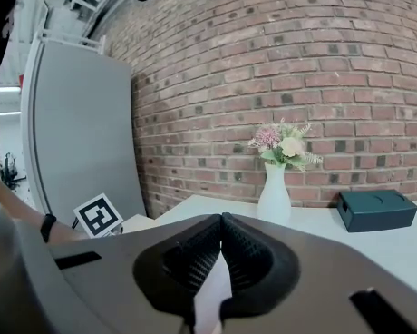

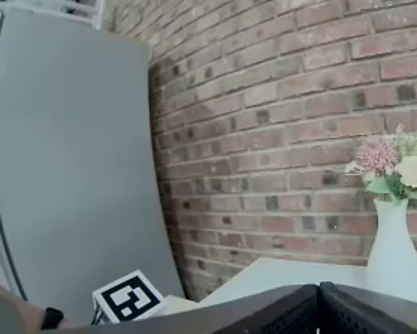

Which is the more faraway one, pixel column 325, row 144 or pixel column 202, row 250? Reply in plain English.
Pixel column 202, row 250.
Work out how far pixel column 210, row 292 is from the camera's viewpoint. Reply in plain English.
The depth is 885 mm.
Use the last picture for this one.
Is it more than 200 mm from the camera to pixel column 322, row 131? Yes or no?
yes
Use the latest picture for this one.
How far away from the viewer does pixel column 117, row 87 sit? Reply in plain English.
Close to 785 mm.
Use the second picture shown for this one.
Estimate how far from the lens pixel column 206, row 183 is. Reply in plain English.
Roughly 789 mm from the viewpoint.
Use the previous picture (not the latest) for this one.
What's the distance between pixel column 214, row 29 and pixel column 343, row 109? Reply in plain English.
That's roughly 637 mm.
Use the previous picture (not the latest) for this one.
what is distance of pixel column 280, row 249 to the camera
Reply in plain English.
Estimated at 61 mm.
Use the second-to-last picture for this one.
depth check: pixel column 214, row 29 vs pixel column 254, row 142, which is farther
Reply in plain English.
pixel column 214, row 29
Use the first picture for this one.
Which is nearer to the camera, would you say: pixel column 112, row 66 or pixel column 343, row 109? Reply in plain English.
pixel column 343, row 109
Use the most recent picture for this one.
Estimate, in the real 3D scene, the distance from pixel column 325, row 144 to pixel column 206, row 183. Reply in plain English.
Straight line: 427 mm.
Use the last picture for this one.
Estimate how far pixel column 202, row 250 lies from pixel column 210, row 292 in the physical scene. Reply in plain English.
Approximately 190 mm.
